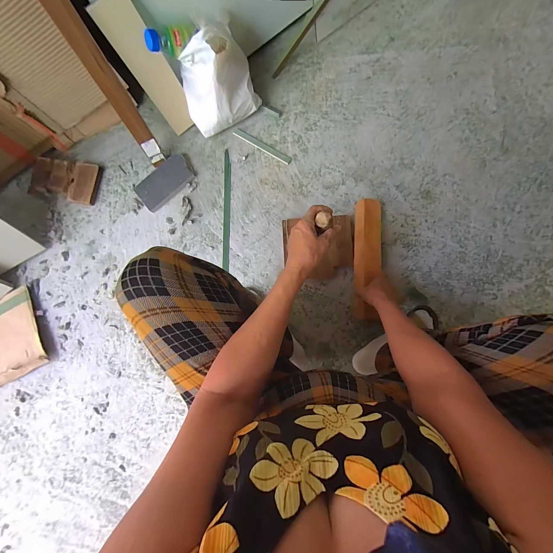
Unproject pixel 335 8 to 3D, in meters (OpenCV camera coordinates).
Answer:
(0.158, -0.728, 0.689)

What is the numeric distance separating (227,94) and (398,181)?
1.659 feet

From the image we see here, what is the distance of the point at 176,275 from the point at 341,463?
0.273 meters

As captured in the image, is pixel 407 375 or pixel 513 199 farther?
pixel 513 199

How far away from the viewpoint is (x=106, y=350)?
0.720 metres

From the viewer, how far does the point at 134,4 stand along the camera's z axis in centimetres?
51.1

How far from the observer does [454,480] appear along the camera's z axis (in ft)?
0.669

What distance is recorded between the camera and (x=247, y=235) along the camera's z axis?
733 mm

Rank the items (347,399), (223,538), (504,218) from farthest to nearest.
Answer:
(504,218) → (347,399) → (223,538)

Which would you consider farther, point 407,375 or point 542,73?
point 542,73

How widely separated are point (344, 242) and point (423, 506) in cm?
57.6

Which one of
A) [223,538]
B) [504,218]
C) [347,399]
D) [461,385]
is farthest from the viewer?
[504,218]

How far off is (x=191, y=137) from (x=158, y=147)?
106mm

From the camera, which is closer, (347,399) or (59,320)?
(347,399)

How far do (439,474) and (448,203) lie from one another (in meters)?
0.686

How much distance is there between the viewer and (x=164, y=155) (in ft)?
2.440

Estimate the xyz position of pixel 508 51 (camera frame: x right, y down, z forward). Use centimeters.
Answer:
(61.8, -60.4, 69.6)

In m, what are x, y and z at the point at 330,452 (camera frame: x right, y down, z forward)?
(0.047, 0.153, 0.234)

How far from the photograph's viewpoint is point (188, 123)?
73.8 cm

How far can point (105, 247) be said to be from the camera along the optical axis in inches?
29.67

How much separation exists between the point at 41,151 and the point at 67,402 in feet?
2.381

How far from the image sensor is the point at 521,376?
324 mm

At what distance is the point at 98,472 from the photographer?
67.7 cm
